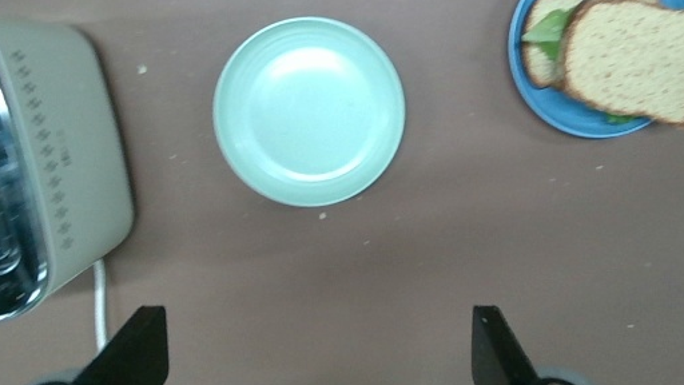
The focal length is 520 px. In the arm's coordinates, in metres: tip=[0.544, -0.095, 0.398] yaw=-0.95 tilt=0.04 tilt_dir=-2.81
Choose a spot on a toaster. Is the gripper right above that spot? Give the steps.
Toaster: pixel (27, 202)
Going straight down, the gripper lands at: (349, 130)
Offset right in the picture ≈ -0.244 m
Offset up in the picture ≈ -0.025 m
Picture right, in the arm's axes = (cos(yaw), sin(yaw)) = (cos(-0.95), sin(-0.95)) = (0.582, -0.813)
Picture up, in the arm's axes = (-sin(yaw), cos(yaw)) = (0.813, 0.582)
Move = offset right × picture right + offset up × picture up = -0.244 × (0.582, -0.813) + (-0.025) × (0.813, 0.582) = (-0.162, 0.184) m
Goal = tip + move = (0.544, -0.095) + (-0.162, 0.184) = (0.382, 0.089) m
Length of the move = √((-0.162)² + 0.184²) = 0.245 m
Lined up (within 0.02 m)? 0.245 ≥ 0.02, so no
